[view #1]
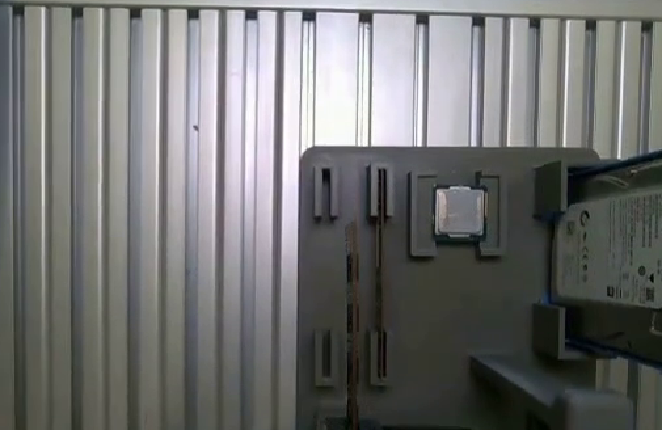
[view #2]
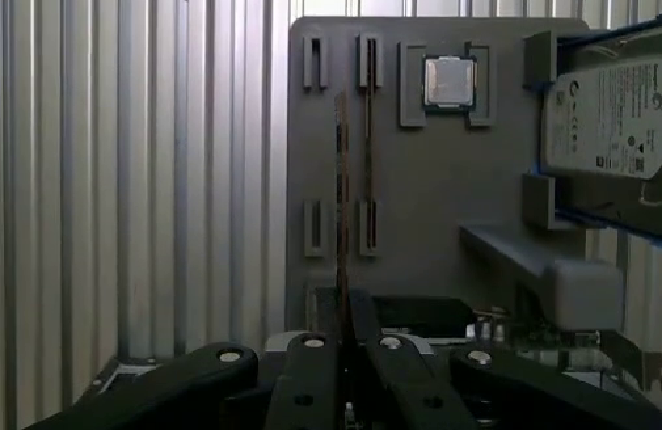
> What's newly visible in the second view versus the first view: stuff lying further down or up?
down
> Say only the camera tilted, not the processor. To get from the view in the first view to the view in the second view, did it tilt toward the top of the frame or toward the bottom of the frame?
toward the bottom of the frame
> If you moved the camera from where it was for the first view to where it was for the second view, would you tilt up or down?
down
